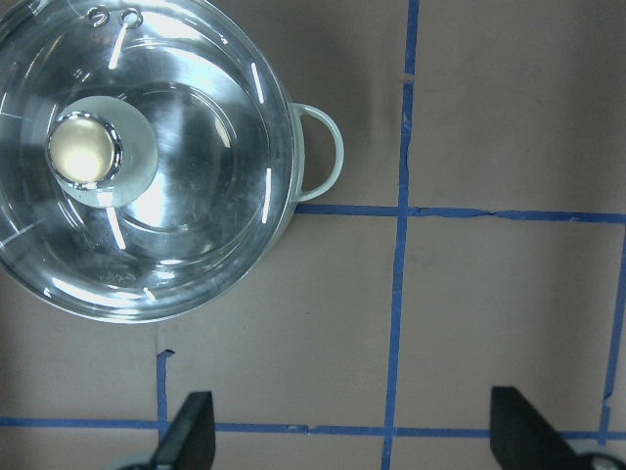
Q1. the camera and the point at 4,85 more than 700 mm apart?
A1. No.

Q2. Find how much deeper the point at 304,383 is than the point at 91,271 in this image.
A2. 124 mm.

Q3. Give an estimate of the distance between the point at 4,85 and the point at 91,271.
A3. 148 mm.

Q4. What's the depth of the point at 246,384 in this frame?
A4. 479 mm.

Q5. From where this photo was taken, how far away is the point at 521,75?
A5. 442 mm.

